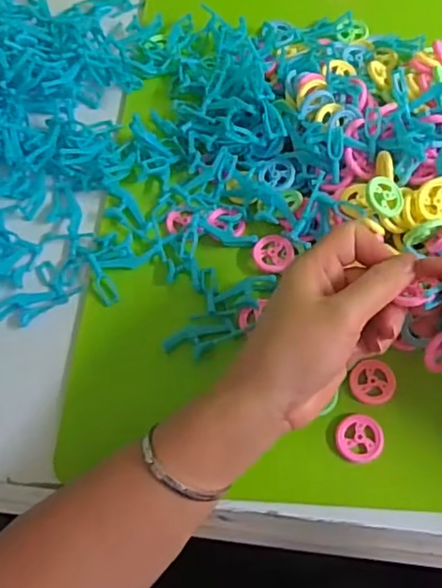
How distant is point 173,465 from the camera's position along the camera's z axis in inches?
12.35

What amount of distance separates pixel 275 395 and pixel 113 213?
0.216 metres

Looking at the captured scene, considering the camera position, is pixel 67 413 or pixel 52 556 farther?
pixel 67 413

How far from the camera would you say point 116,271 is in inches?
17.28

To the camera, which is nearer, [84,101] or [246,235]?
[246,235]

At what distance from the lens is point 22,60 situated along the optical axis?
0.489 meters

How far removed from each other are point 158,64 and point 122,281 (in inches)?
7.79

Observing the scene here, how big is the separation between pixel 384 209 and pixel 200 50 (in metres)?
0.228

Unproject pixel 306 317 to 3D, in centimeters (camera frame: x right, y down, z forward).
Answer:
(4.5, 1.2, 30.7)

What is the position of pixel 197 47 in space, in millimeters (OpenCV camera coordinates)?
(-20, -213, 508)

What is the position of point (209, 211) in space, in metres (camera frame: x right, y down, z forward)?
(-0.008, -0.062, 0.447)

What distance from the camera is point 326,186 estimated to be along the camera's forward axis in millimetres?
426

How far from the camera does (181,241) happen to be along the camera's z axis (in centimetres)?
43.3

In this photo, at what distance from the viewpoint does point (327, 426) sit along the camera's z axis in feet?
1.270

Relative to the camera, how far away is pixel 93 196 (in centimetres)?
47.3

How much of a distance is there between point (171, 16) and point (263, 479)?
1.304 ft

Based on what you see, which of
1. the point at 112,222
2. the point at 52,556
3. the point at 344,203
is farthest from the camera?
the point at 112,222

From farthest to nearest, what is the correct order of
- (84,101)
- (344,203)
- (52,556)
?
(84,101)
(344,203)
(52,556)

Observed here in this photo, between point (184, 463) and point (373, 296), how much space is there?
132 millimetres

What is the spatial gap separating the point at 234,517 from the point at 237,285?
0.498 ft

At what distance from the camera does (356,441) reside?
0.377m

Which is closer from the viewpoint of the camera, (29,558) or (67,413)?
(29,558)

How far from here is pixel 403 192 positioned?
402 millimetres
